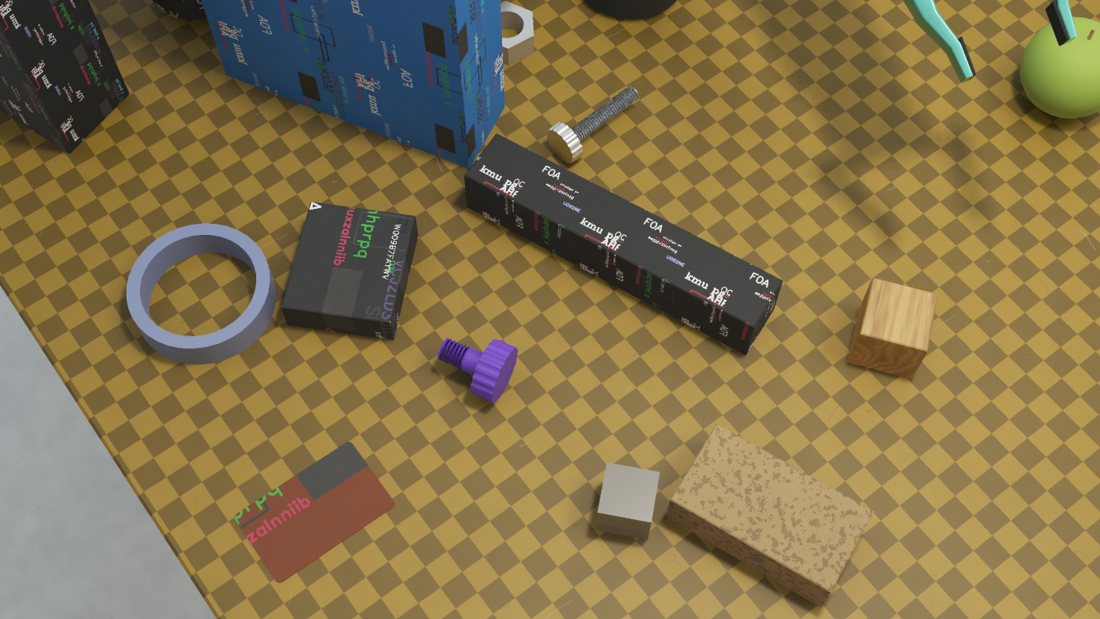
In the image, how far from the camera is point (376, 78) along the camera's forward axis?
3.060ft

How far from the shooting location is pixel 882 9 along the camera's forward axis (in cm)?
105.0

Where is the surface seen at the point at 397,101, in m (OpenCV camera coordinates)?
(-0.104, -0.142, 0.946)

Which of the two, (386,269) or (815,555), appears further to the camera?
(386,269)

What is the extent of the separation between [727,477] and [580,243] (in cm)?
18.6

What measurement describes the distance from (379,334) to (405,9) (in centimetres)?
21.1

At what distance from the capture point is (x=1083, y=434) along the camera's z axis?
0.889m

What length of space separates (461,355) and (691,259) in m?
0.161

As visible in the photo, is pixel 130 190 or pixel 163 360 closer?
pixel 163 360

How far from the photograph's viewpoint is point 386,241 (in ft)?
3.027

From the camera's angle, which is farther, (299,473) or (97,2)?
(97,2)

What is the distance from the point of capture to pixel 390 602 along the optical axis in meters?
0.837

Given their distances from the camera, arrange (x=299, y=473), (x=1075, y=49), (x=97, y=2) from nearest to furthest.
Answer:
(x=299, y=473)
(x=1075, y=49)
(x=97, y=2)

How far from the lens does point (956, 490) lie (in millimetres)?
871

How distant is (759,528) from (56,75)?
0.549 metres

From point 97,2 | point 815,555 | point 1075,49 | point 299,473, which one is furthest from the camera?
point 97,2

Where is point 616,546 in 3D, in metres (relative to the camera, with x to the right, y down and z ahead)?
(0.041, 0.146, 0.854)

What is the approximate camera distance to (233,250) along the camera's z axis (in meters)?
0.938

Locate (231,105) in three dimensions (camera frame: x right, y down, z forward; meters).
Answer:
(-0.231, -0.148, 1.007)

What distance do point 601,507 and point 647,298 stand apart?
0.162 metres

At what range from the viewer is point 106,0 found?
1051 millimetres

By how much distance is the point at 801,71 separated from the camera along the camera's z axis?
1.023 meters

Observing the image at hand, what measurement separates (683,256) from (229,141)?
0.341 m
